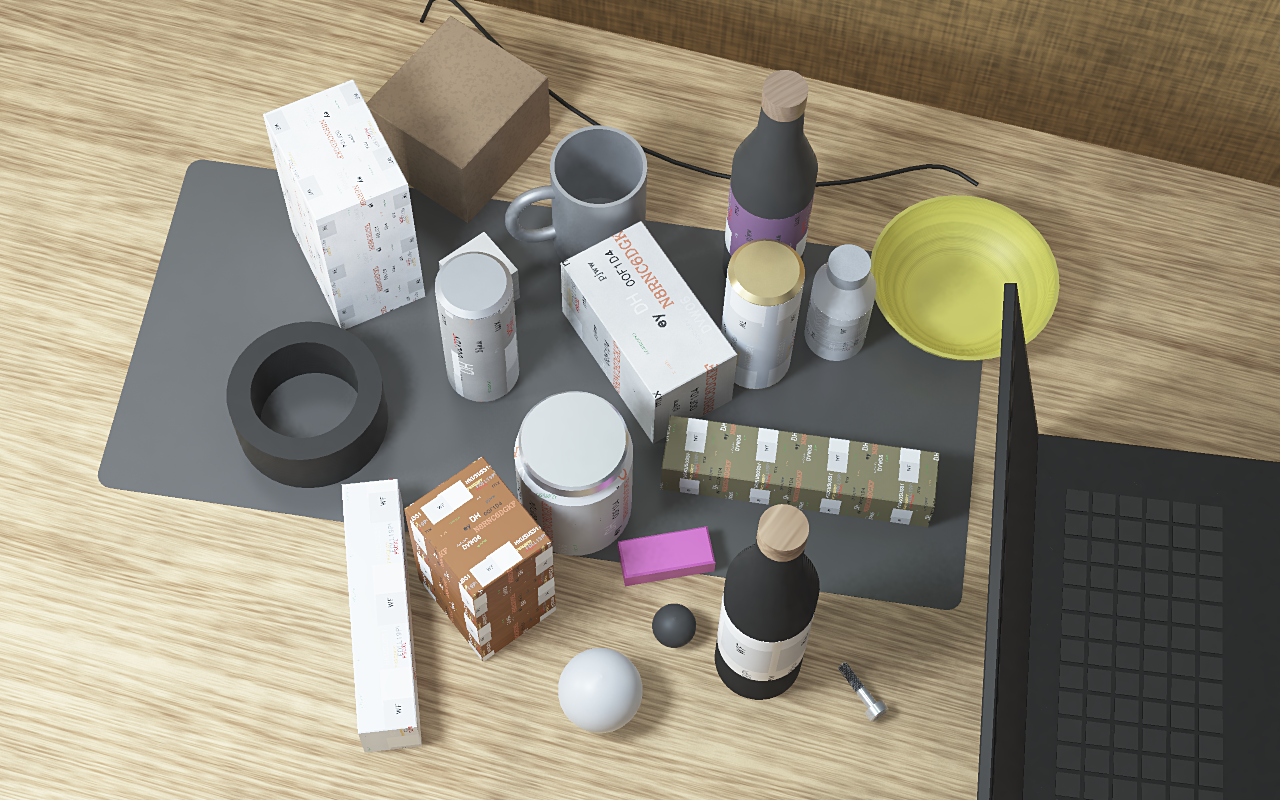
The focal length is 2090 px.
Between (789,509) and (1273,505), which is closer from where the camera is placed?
(789,509)

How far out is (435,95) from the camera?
155.5cm

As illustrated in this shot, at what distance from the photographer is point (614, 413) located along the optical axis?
140.1 centimetres

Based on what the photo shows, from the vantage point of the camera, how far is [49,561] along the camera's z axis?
1.468 meters

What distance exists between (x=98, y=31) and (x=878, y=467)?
0.720 m

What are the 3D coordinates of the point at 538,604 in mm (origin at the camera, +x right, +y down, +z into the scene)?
(-69, 139, 1422)

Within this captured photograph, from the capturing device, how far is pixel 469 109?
5.086 feet

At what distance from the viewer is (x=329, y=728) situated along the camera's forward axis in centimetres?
141.7

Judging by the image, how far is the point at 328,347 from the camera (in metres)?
1.495

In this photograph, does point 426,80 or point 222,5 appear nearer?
point 426,80

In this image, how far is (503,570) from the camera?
133.5 centimetres

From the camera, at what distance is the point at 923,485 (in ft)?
4.801

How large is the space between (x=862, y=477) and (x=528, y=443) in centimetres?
24.4

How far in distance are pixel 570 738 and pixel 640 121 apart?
503 millimetres

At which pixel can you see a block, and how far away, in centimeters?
(666,556), 145.7 centimeters

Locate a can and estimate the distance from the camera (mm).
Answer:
(478,325), 1420 mm

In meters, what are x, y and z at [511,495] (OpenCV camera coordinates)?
(-0.084, 0.062, 1.358)

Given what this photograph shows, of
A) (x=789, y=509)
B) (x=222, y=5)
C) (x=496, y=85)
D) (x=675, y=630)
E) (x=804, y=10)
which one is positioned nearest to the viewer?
(x=789, y=509)

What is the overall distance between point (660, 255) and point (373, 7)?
364mm
